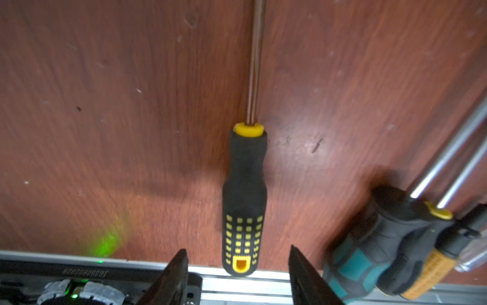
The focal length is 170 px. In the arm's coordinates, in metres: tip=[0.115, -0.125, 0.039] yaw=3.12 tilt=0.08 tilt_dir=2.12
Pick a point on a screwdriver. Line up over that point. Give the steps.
Screwdriver: pixel (244, 195)
Going straight down, the gripper lands at: (240, 244)
Gap right in the image ≈ 0.002 m
Gap up in the image ≈ 0.030 m
Image right, in the arm's axes = (cos(yaw), sin(yaw)) = (cos(3.12), sin(3.12)) = (-1.000, 0.022)
Image up, in the arm's axes = (-sin(yaw), cos(yaw)) = (-0.022, -1.000)
Move = gap right × image right + gap up × image up = 0.002 × (-1.000, 0.022) + 0.030 × (-0.022, -1.000) = (-0.003, -0.030) m
Goal = tip + move = (0.115, -0.125) + (-0.003, -0.030) = (0.112, -0.155) m
Distance to move = √((-0.003)² + (-0.030)²) = 0.030 m
Already lined up (within 0.02 m)? 0.030 ≥ 0.02, so no
